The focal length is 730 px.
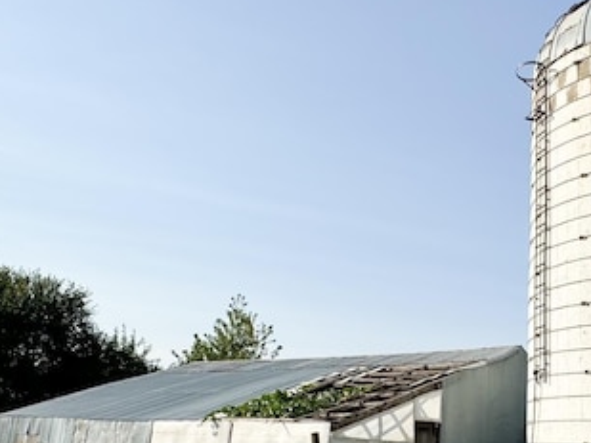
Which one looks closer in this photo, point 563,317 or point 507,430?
point 563,317

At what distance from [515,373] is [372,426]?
7.33m

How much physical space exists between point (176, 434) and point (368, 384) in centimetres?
565

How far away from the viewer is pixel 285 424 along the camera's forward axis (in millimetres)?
17620

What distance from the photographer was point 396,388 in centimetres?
1961

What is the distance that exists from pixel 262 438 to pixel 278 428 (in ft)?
2.05

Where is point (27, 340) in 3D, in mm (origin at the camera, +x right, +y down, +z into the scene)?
(-14688, 6839, 43584)

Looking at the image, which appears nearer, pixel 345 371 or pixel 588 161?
pixel 588 161

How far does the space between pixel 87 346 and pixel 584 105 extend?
1393 inches

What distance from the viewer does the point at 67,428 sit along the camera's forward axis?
27198mm

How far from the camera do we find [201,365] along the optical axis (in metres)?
38.0

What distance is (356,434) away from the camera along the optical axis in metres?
16.7

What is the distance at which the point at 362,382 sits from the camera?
845 inches

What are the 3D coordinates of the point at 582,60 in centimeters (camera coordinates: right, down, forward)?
(743, -420, 1863)

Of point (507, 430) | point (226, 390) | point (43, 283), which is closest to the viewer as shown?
point (507, 430)

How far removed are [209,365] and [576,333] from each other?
2388 centimetres

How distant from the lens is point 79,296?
46330mm

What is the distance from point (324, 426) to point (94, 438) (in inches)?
460

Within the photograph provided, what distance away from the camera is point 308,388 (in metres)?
21.9

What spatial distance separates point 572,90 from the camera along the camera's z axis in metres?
18.7

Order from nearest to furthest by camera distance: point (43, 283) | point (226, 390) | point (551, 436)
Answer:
point (551, 436) → point (226, 390) → point (43, 283)

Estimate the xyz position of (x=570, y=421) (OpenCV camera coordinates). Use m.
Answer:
(6.40, 4.66, 16.07)

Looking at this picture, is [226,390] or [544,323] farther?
[226,390]
